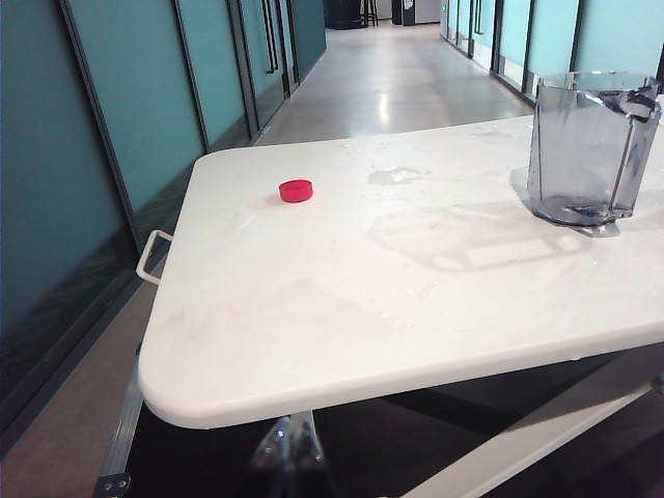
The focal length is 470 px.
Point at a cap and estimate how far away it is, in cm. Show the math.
Pixel: (296, 189)
Endpoints: (279, 190), (313, 190)
Size in pixels = 313 - 279 = 34 px
True size ≈ 3.3 cm
Depth = focal length × true size / size in pixels = 470 × 3.3 / 34 = 45.6 cm
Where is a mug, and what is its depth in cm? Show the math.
Pixel: (591, 145)
Endpoints: (582, 227), (603, 72)
Size in pixels = √((603 - 582)² + (227 - 72)²) = 156 px
True size ≈ 11.3 cm
Depth = focal length × true size / size in pixels = 470 × 11.3 / 156 = 34.0 cm
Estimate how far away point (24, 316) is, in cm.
133.2
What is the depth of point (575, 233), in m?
0.35
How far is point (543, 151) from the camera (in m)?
0.35
